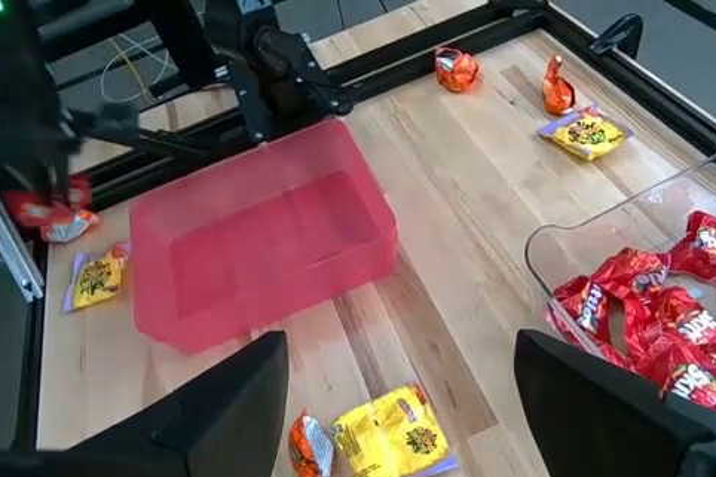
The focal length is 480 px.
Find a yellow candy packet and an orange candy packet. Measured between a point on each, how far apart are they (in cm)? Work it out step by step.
Yellow candy packet: at (388, 433), depth ≈ 38.6 cm
Orange candy packet: at (556, 88), depth ≈ 55.7 cm
Difference in the image plane ≈ 39.7 cm
Depth difference = 55.7 − 38.6 = 17.1 cm
Straight-line distance = √(difference in the image plane² + depth difference²) = √(39.7² + 17.1²) = 43.2 cm
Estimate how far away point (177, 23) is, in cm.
92.3
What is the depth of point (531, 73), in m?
0.61
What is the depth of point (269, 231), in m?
0.55
